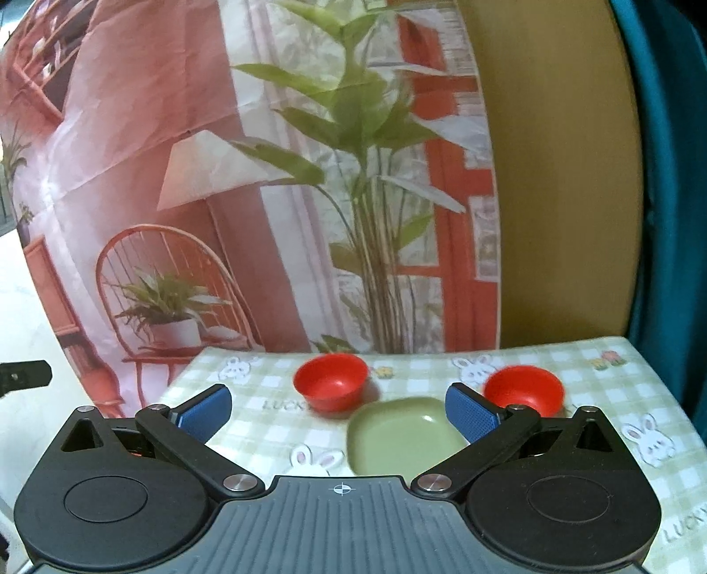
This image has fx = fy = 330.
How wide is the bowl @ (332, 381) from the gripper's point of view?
Roughly 4 inches.
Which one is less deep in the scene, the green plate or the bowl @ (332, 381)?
Looks like the green plate.
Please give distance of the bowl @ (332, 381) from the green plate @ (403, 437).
It's about 7 inches.
